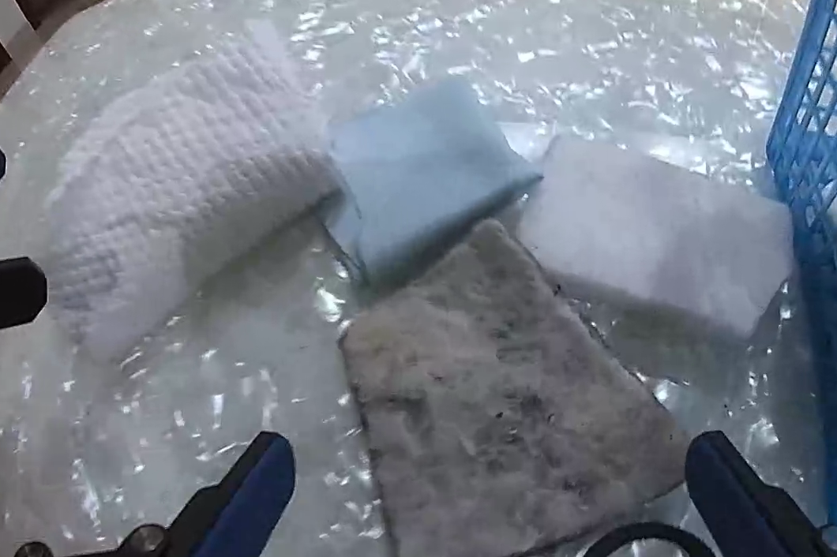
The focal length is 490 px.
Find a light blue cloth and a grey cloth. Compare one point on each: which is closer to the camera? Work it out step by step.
Light blue cloth: pixel (428, 164), depth ≈ 16.1 cm
Grey cloth: pixel (511, 435), depth ≈ 12.1 cm
Comparison: 12.1 < 16.1
Closer to the camera: grey cloth
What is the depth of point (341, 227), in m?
0.163
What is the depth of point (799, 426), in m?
0.128
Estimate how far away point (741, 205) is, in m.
0.141
